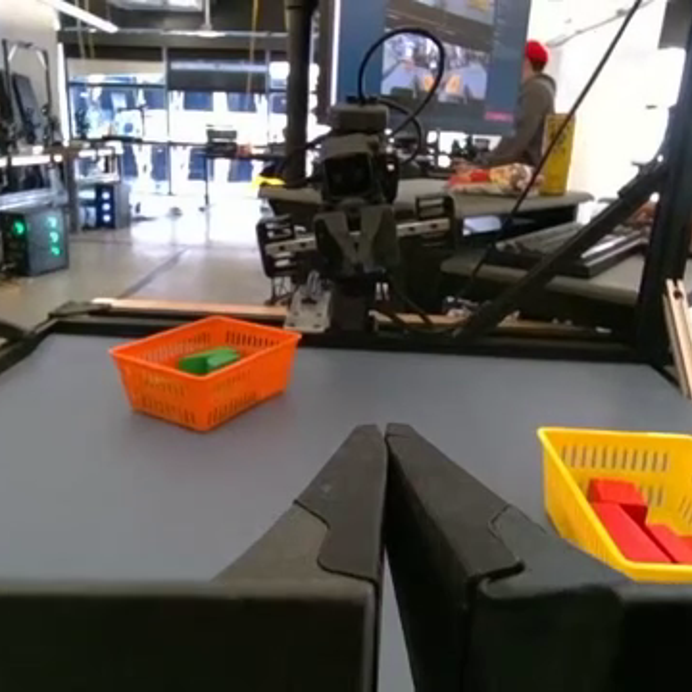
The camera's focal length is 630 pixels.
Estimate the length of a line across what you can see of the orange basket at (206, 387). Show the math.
Real span ≈ 16.4 cm
Opposite edges: (127, 399), (297, 345)
Span in the image = √((297 − 127)² + (399 − 345)²) = 178 px
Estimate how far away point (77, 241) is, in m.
5.005
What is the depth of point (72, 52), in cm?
455.2
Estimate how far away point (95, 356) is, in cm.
70.0
